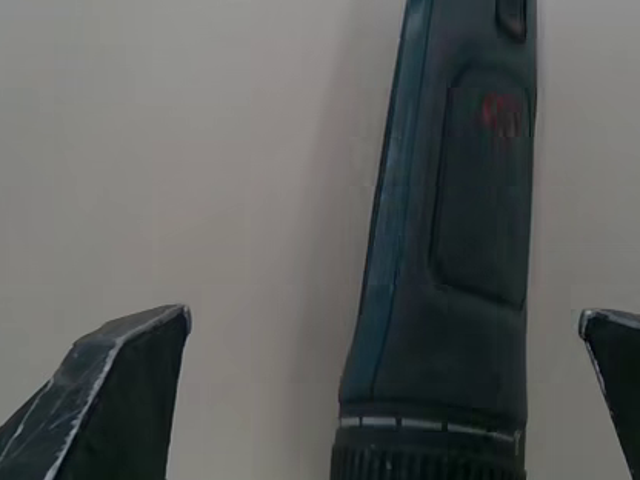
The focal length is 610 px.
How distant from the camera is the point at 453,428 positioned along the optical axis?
9.8cm

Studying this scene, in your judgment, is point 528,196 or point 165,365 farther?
point 528,196

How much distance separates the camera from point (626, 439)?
3.67 inches

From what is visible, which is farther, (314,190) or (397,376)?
(314,190)

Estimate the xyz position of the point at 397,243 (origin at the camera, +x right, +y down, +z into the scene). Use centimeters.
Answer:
(1.5, 0.1, 11.1)

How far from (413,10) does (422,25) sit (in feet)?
0.034

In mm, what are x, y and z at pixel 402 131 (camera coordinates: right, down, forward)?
(18, -23, 131)

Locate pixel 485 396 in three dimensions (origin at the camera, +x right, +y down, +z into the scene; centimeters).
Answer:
(2.8, 2.6, 9.8)

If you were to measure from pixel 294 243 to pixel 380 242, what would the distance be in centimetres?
4.8

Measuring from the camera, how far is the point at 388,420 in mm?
100

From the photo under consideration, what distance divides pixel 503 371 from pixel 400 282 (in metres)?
0.023

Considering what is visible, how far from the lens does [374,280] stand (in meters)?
0.116

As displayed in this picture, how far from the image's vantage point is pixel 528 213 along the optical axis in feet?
0.405

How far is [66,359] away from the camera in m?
0.075

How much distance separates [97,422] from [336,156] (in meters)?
0.122

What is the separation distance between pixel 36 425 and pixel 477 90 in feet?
0.327

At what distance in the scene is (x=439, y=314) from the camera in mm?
105

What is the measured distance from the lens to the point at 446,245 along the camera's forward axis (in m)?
0.110

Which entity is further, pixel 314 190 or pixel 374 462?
pixel 314 190

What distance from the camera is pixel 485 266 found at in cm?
10.9

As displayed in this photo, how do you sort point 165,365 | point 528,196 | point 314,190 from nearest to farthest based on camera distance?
point 165,365, point 528,196, point 314,190

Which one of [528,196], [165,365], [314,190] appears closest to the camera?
[165,365]
